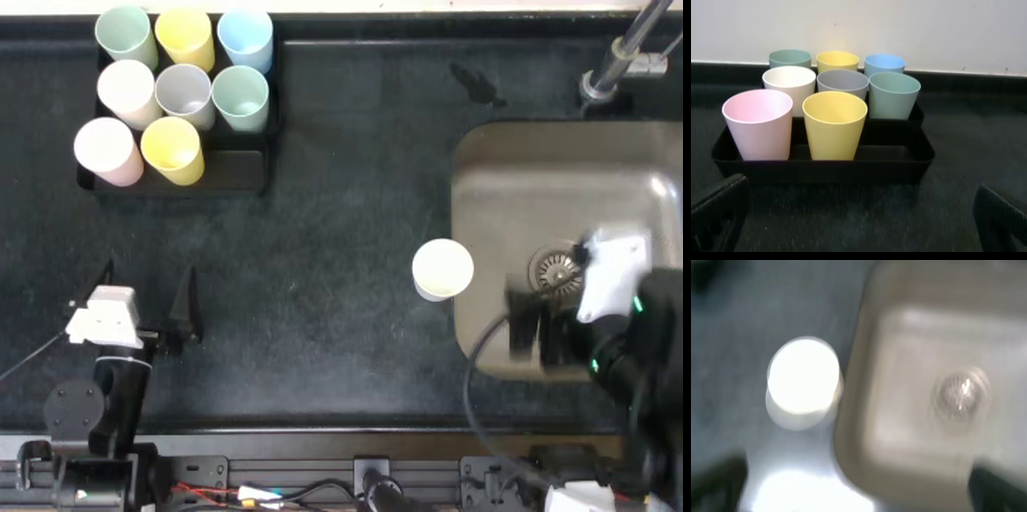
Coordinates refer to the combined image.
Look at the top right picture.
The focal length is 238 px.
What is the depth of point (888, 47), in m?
0.470
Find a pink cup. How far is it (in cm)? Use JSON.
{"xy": [758, 123], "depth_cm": 23.4}
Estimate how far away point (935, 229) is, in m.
0.251
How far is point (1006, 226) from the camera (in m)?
0.074
